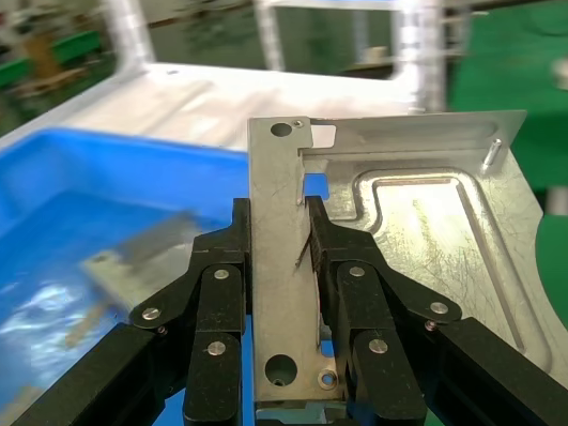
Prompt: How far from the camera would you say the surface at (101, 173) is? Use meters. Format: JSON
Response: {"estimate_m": 0.471}

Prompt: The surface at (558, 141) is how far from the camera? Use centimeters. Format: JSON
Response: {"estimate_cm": 117.0}

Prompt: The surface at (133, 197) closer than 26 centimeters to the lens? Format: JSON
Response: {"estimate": false}

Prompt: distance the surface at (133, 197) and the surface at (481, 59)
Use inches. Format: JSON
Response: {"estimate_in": 54.3}

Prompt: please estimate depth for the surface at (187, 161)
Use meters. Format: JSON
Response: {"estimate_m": 0.421}

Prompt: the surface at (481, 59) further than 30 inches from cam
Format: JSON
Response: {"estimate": true}

